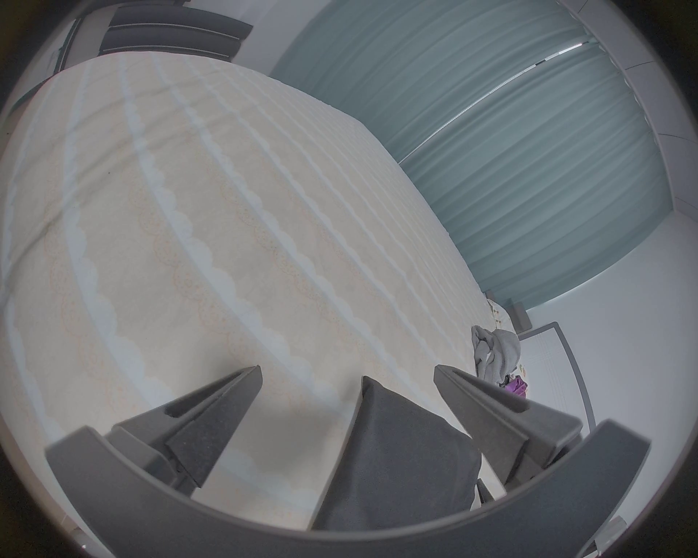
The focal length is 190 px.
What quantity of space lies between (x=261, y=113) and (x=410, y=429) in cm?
50.9

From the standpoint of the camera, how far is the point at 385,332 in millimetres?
219

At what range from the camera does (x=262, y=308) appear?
13.3 centimetres

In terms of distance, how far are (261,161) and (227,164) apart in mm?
49

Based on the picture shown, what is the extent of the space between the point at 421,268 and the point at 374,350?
10.37 inches

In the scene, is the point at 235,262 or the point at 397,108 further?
the point at 397,108

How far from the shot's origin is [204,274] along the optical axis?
0.112 m

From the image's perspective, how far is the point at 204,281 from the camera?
11.0 cm

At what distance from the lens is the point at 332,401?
0.441 ft

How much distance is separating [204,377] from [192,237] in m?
0.098

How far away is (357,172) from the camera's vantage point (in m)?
0.406

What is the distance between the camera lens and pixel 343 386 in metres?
0.147

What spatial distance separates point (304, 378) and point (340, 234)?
177mm

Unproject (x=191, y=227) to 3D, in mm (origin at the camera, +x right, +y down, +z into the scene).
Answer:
(-120, -39, 115)

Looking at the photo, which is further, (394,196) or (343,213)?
(394,196)

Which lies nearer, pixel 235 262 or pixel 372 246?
pixel 235 262

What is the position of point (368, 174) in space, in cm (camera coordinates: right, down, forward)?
(5.3, -27.3, 45.4)

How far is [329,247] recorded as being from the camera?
217 millimetres

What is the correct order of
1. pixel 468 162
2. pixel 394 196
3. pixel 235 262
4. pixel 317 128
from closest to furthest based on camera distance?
pixel 235 262 → pixel 317 128 → pixel 394 196 → pixel 468 162

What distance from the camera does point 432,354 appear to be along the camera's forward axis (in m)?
0.276

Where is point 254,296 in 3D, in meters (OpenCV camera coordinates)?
(-0.071, 0.013, 0.132)

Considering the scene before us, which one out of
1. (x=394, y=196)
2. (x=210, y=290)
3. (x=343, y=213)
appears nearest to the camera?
(x=210, y=290)

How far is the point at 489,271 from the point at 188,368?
1770 mm
